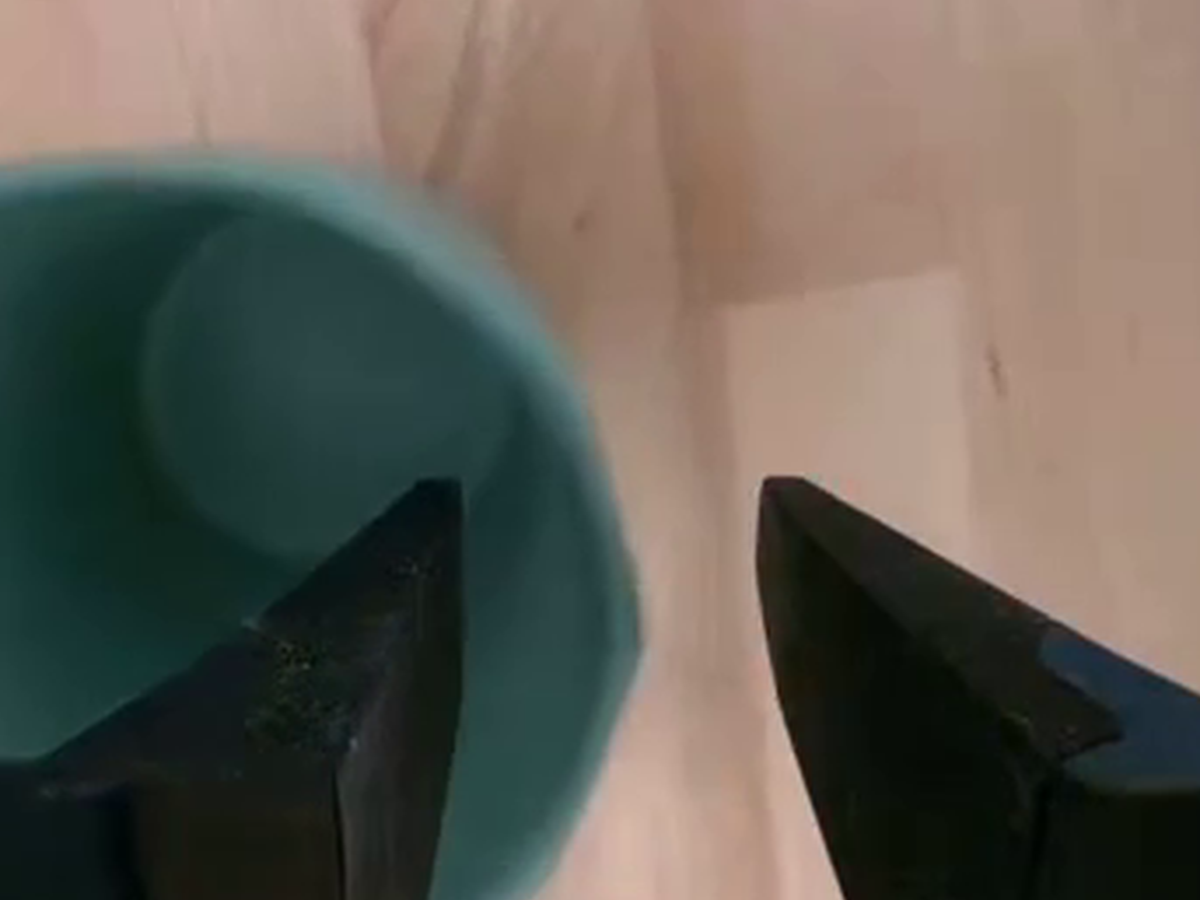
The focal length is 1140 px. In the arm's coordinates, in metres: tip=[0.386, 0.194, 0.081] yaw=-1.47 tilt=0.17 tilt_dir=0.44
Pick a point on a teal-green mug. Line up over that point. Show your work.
Teal-green mug: pixel (106, 495)
Spot straight below the gripper: (604, 332)
Error right in the picture ≈ -0.078 m
Error up in the picture ≈ -0.021 m
Picture right, in the arm's axes = (cos(yaw), sin(yaw)) = (cos(-1.47), sin(-1.47)) = (0.101, -0.995)
Picture up, in the arm's axes = (-sin(yaw), cos(yaw)) = (0.995, 0.101)
Move = error right · picture right + error up · picture up = -0.078 · (0.101, -0.995) + (-0.021) · (0.995, 0.101) = (-0.029, 0.075) m
New position = tip + move = (0.386, 0.194) + (-0.029, 0.075) = (0.357, 0.269) m
Distance to move = √((-0.029)² + 0.075²) = 0.080 m
Already lined up (within 0.02 m)? 0.080 ≥ 0.02, so no
